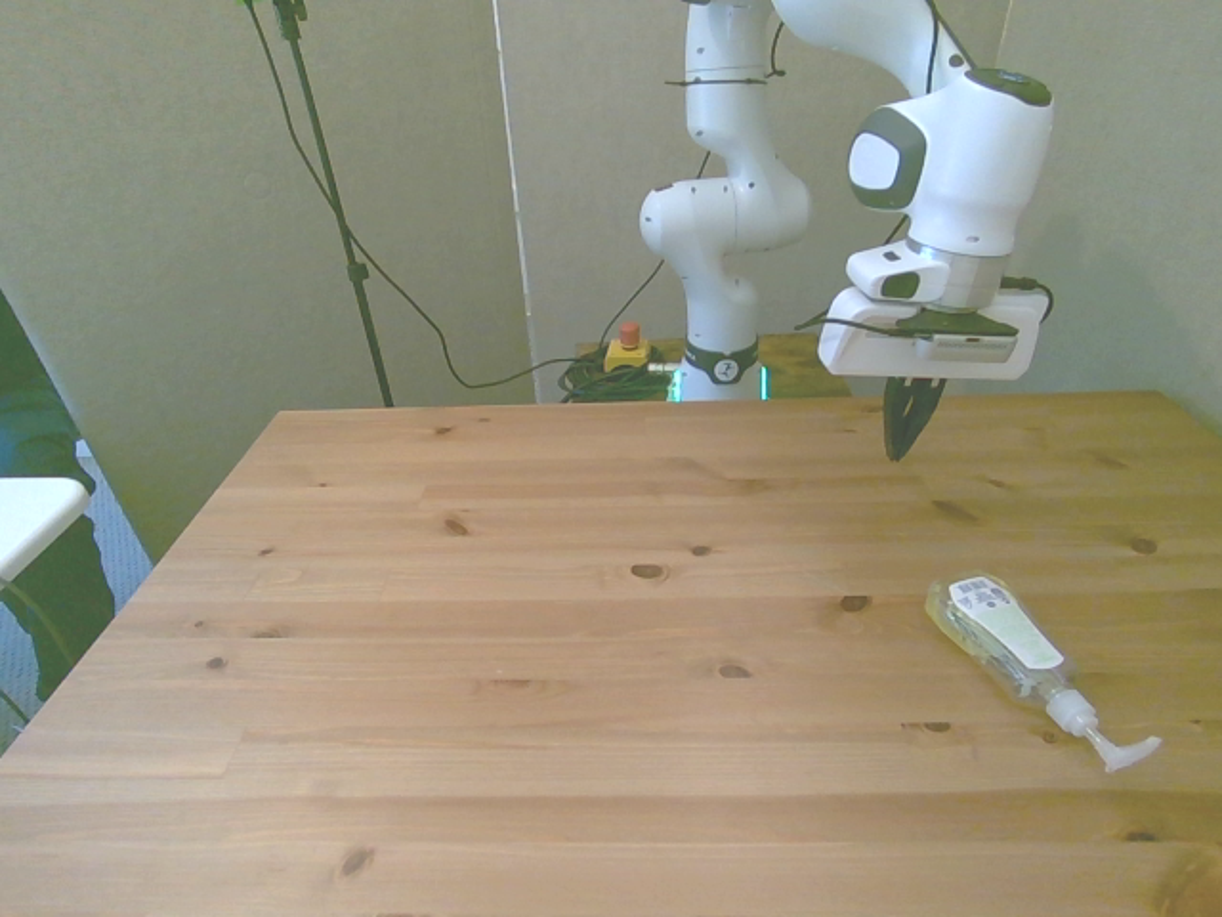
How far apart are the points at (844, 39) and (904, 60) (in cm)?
6.4
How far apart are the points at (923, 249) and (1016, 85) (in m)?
0.133
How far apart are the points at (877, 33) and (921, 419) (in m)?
0.391
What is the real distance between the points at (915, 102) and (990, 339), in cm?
21.9
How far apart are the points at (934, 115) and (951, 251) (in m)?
0.112
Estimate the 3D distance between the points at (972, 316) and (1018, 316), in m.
0.047
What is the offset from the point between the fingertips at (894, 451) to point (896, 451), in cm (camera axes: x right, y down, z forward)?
-0.3, 0.0, -1.3
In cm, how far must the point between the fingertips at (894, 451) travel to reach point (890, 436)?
2.6
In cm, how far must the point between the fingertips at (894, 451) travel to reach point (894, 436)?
2.9
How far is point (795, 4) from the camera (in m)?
0.759
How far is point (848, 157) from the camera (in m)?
0.708
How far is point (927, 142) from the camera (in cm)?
63.1
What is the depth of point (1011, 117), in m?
0.576
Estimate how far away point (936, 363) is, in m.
0.704
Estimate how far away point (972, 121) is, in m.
0.589
